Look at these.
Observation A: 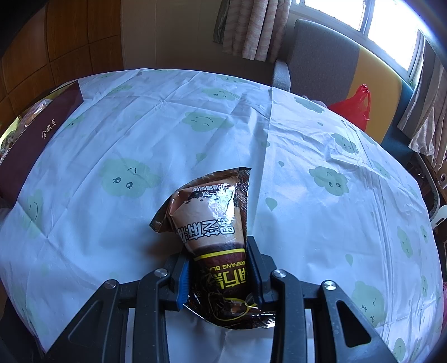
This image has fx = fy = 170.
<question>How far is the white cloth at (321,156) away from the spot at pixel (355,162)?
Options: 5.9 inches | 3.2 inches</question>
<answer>3.2 inches</answer>
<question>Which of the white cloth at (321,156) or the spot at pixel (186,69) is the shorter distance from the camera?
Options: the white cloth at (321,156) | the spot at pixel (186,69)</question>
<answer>the white cloth at (321,156)</answer>
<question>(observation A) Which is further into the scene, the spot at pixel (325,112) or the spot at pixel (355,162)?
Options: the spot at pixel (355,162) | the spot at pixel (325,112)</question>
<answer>the spot at pixel (325,112)</answer>
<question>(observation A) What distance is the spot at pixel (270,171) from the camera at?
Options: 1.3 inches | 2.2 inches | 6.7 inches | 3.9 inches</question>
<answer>6.7 inches</answer>
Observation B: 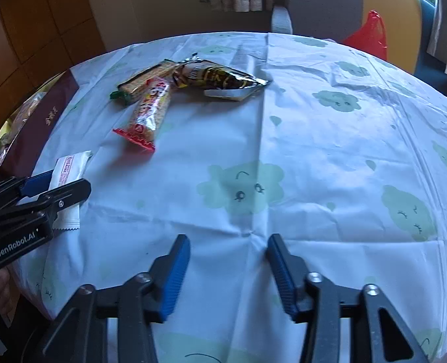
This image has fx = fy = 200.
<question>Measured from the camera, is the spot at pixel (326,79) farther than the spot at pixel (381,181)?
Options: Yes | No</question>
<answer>Yes</answer>
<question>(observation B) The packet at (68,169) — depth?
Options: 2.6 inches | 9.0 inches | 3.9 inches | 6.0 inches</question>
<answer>6.0 inches</answer>
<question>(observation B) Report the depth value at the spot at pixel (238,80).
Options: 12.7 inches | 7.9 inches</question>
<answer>7.9 inches</answer>
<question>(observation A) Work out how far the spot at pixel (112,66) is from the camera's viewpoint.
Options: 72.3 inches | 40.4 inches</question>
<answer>40.4 inches</answer>
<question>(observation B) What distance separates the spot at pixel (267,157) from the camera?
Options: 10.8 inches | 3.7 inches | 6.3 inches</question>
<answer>6.3 inches</answer>
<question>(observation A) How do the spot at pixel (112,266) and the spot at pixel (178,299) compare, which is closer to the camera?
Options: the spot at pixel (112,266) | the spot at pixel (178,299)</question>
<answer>the spot at pixel (178,299)</answer>
